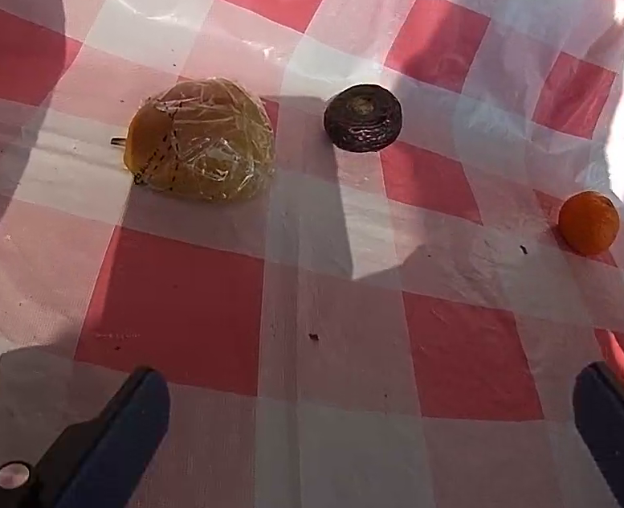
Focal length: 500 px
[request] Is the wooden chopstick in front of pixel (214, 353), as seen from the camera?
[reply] not in this picture
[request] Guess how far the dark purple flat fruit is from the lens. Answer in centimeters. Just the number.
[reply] 23.4
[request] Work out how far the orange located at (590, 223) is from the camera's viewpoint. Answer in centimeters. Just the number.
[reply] 25.0
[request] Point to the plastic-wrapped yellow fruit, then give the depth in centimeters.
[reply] (203, 150), 17.4 cm
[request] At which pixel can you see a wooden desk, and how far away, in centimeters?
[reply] no wooden desk visible
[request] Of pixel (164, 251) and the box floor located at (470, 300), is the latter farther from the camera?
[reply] no box floor in view
